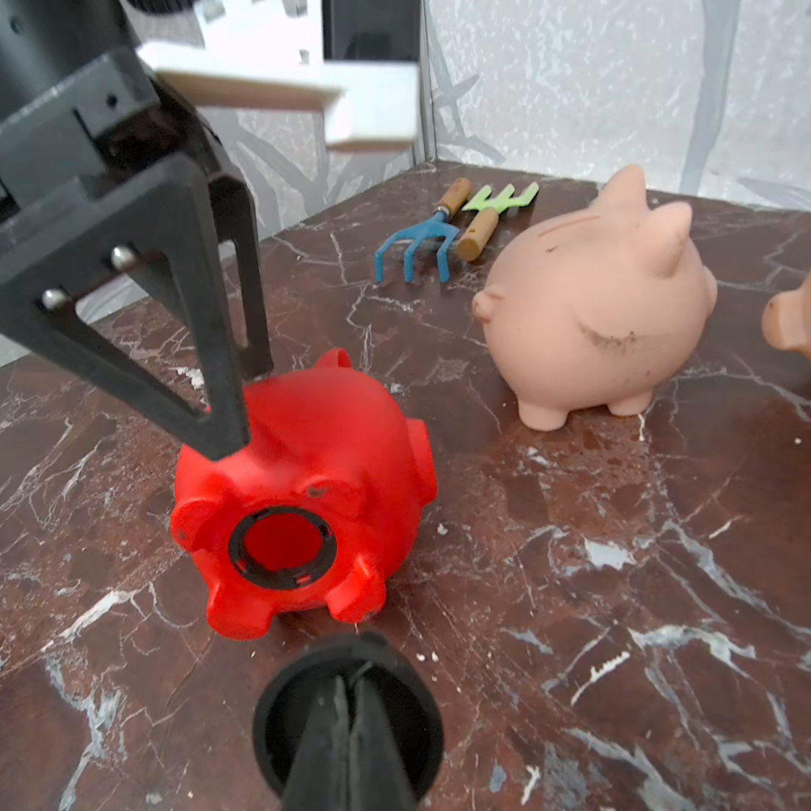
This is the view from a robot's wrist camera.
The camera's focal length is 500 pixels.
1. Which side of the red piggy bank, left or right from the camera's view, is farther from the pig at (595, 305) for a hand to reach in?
Left
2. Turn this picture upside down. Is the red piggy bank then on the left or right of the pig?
Right
